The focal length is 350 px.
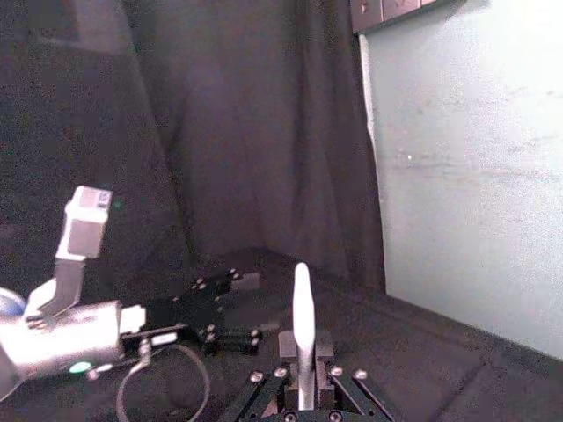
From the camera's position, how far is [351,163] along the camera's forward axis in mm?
878

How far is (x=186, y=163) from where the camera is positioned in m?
0.79

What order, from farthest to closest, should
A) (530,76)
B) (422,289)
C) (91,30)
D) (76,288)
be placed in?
(422,289) > (91,30) > (530,76) > (76,288)

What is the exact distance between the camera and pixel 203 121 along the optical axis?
0.78 metres

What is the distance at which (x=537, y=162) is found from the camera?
0.61 m

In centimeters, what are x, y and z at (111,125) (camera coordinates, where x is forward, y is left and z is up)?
(69.3, 34.2, 17.4)

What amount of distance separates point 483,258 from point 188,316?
65.0 centimetres

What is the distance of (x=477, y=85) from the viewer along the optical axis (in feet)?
2.16

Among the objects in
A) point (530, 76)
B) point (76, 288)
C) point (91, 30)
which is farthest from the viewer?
point (91, 30)

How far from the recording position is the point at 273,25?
0.78 meters

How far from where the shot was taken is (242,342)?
1.095ft

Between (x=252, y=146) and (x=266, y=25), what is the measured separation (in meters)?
0.27

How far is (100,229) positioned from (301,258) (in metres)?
0.71

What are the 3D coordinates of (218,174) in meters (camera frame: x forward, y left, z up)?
(0.827, 0.149, 0.089)

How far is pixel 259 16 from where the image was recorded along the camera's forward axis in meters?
0.77

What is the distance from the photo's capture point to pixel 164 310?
0.36 m

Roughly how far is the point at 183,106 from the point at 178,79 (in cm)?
5.6

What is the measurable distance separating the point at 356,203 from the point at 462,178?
10.16 inches

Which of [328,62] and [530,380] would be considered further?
[328,62]

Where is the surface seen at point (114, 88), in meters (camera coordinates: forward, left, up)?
(0.682, 0.330, 0.245)

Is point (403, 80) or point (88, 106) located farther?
point (403, 80)

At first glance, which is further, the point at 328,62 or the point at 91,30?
the point at 328,62

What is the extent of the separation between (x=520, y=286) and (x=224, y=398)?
0.62 metres
